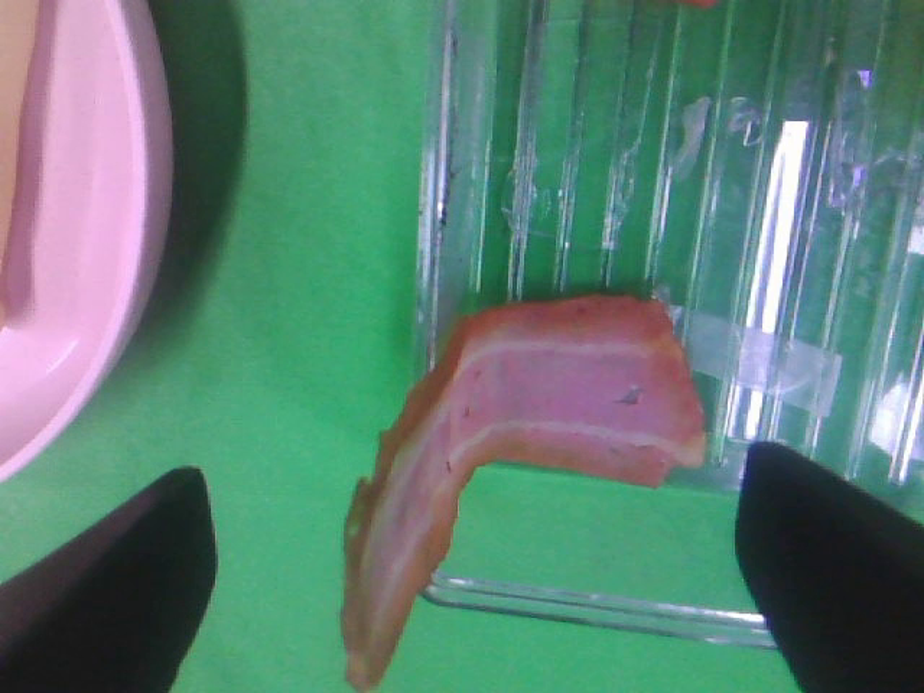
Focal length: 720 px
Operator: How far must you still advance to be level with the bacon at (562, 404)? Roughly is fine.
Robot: 6 centimetres
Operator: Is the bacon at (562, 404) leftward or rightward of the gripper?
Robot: right
